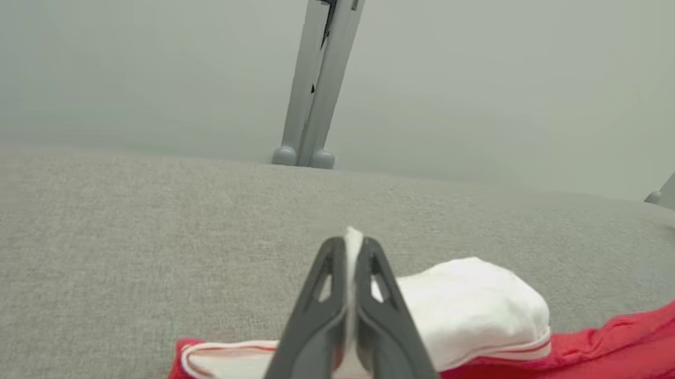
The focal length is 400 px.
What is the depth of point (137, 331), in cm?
19.7
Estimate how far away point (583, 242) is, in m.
0.398
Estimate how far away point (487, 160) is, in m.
0.831
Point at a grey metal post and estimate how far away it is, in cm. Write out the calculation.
Pixel: (322, 51)
Edges: (299, 48), (349, 59)
Size in pixels = sqrt((349 - 299)^2 + (59 - 48)^2) = 51 px
Physical size: about 7.9 cm
Distance from the camera = focal length * physical size / size in pixels = 400 * 7.9 / 51 = 62.0 cm
